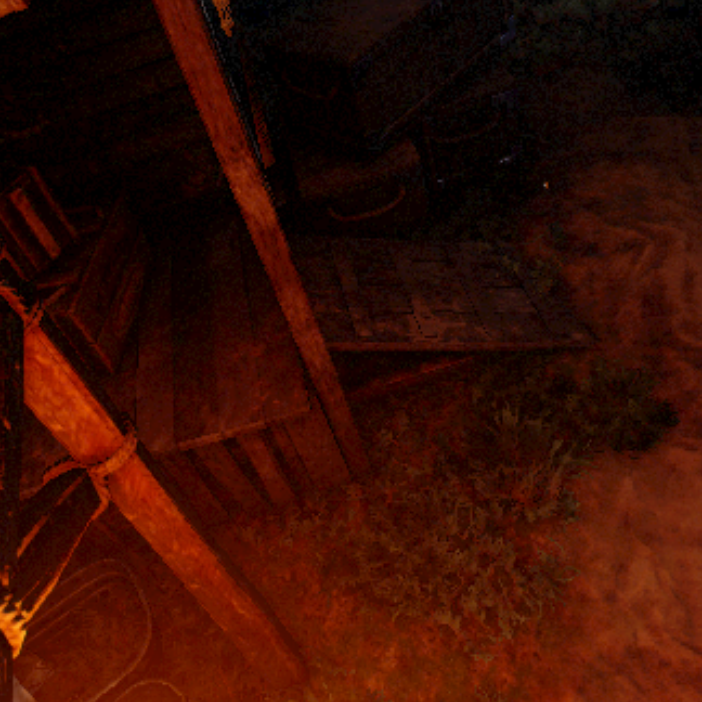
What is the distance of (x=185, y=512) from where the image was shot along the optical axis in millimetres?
2695

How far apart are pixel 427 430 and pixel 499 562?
0.94 m

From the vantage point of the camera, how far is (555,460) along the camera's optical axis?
13.8ft

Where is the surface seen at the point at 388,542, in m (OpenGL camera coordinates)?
(0.20, -1.07, -4.24)

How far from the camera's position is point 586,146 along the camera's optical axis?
6.09 meters

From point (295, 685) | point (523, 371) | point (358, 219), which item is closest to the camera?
point (295, 685)

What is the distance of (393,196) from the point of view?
5.55 m

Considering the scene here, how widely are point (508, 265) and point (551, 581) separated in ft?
6.90

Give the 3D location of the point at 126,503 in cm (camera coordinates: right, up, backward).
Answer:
(-78, -51, -244)

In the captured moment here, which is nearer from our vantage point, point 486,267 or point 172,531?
point 172,531

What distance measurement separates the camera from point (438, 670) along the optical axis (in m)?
3.87

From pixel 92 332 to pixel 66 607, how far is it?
1.66 metres

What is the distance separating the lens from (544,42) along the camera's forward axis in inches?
292

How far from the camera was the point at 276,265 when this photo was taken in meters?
3.17

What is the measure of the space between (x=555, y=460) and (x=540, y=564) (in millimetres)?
566

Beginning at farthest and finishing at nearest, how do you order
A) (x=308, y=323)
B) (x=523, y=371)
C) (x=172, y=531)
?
1. (x=523, y=371)
2. (x=308, y=323)
3. (x=172, y=531)

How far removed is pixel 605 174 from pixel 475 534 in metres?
2.97

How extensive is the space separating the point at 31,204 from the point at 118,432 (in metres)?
2.17

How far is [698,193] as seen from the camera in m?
5.21

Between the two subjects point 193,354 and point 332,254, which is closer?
point 193,354

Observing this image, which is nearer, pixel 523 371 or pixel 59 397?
pixel 59 397

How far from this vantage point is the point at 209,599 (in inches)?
119

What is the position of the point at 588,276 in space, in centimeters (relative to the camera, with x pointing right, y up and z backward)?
(163, 55, -495)
